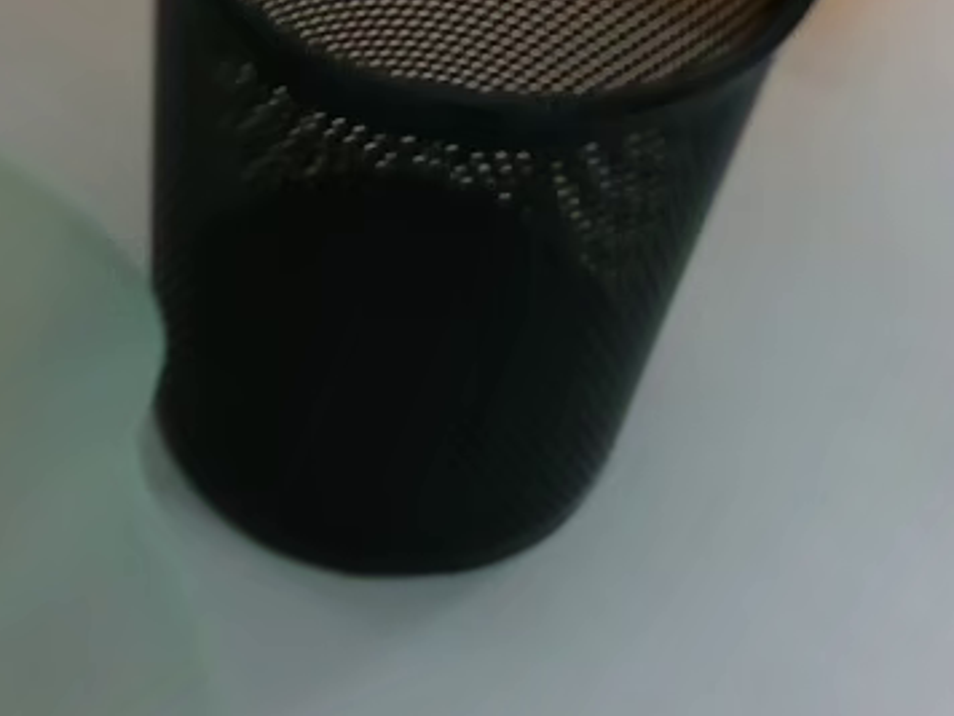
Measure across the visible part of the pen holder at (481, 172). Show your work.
Real size ≈ 7.3 cm
Opposite edges: (157, 130), (749, 115)
Size in the image = √((749 - 157)² + (130 - 115)²) = 592 px
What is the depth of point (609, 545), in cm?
25.6
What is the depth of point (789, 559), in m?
0.256
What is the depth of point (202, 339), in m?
0.228
